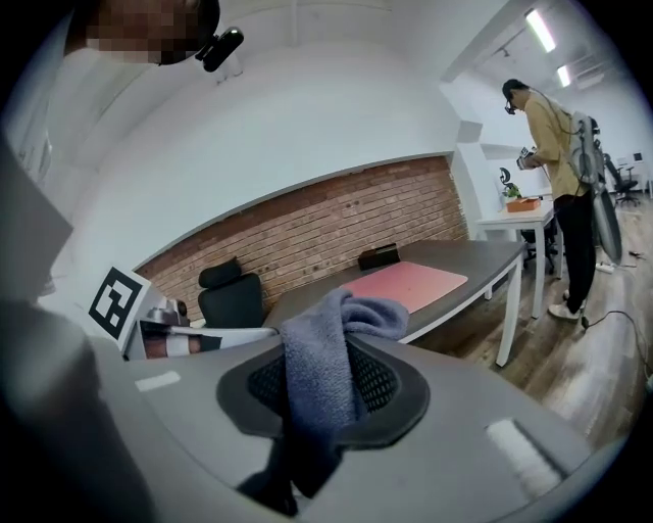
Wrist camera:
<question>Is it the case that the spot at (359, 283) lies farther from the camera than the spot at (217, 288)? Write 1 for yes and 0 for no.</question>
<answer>0</answer>
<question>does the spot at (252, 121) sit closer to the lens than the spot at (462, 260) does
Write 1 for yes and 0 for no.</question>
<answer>0</answer>
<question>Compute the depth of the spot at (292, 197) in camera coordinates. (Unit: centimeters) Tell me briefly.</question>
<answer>The camera sees the spot at (292, 197) at a depth of 108.5 cm.</answer>
